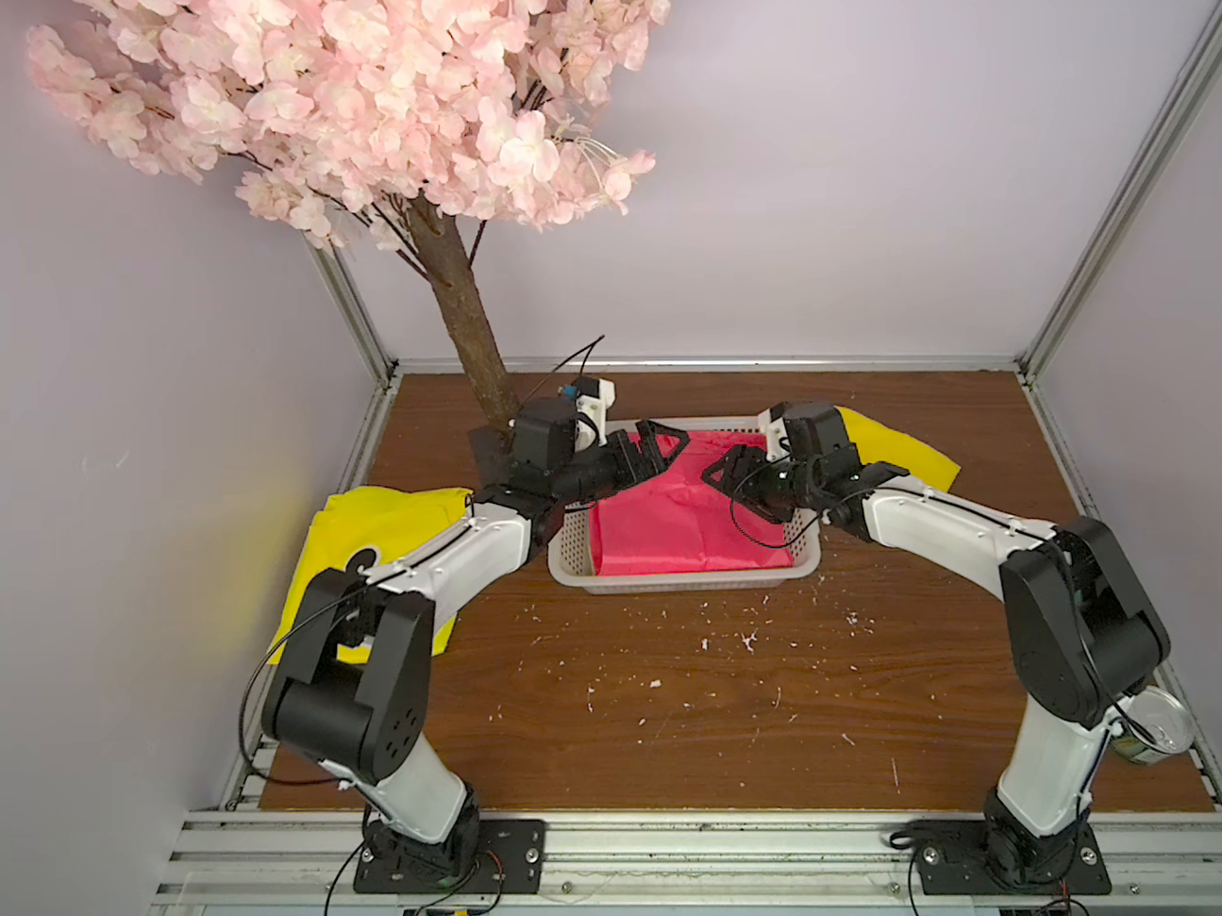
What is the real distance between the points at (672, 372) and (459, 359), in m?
0.414
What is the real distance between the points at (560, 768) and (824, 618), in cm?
38.9
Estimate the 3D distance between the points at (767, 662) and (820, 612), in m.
0.107
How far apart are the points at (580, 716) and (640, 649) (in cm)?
11.0
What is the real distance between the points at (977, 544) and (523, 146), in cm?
45.8
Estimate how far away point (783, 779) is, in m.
0.803
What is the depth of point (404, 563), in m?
0.539
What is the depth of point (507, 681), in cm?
88.5
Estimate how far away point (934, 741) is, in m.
0.829
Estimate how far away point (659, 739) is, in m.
0.836
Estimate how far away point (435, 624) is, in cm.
49.3
